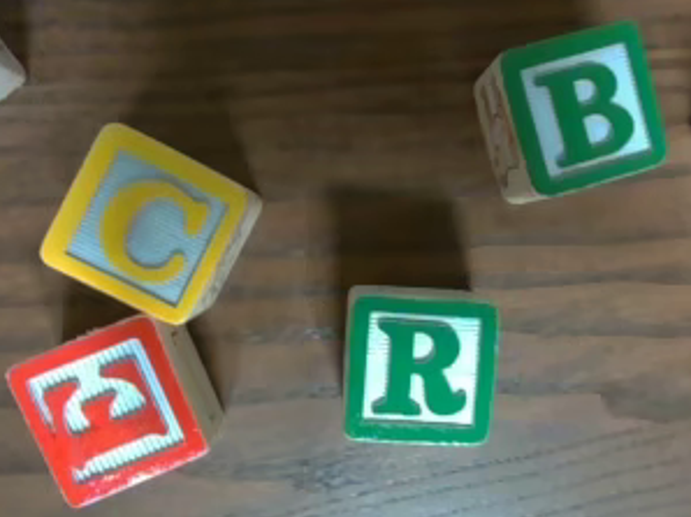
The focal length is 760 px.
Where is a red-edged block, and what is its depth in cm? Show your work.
Pixel: (119, 406)
Edges: (89, 334), (150, 477)
Apparent span = √((150 - 89)² + (477 - 334)²) = 155 px
True span ≈ 3.0 cm
Depth = focal length · true span / apparent span = 760 · 3.0 / 155 = 14.7 cm
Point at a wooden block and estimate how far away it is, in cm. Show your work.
Pixel: (156, 221)
Edges: (117, 297), (186, 158)
Apparent span = √((186 - 117)² + (297 - 158)²) = 155 px
True span ≈ 2.9 cm
Depth = focal length · true span / apparent span = 760 · 2.9 / 155 = 14.2 cm
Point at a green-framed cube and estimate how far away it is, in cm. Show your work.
Pixel: (423, 330)
Edges: (416, 444), (425, 291)
Apparent span = √((425 - 416)² + (444 - 291)²) = 153 px
True span ≈ 3.1 cm
Depth = focal length · true span / apparent span = 760 · 3.1 / 153 = 15.4 cm
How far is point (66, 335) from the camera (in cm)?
16.9
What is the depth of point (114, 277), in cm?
14.1
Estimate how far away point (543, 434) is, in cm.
18.9
